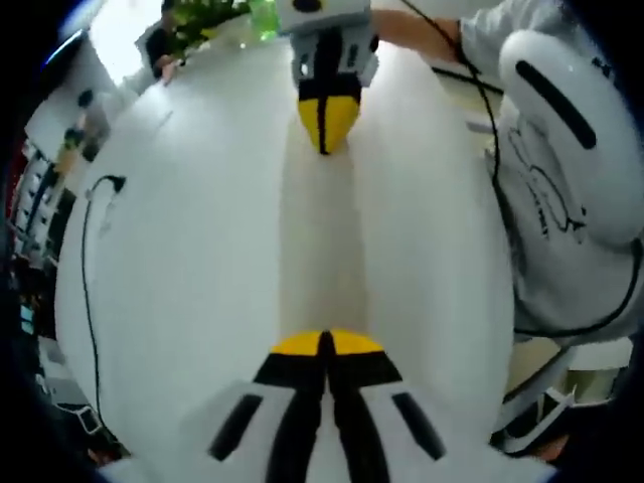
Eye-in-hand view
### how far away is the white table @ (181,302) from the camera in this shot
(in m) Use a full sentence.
From the lens, the white table @ (181,302) is about 0.163 m away.

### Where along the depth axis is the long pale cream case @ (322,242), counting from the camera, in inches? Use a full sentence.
Along the camera's viewing axis, the long pale cream case @ (322,242) is 6.7 in out.

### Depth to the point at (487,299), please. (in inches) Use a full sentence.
Seen from the camera, the point at (487,299) lies at a depth of 5.4 in.

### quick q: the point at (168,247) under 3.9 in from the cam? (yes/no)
no

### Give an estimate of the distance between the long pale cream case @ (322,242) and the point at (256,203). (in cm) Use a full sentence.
Measured in 3D, the distance from the long pale cream case @ (322,242) to the point at (256,203) is 7.6 cm.

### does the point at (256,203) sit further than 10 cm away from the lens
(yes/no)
yes

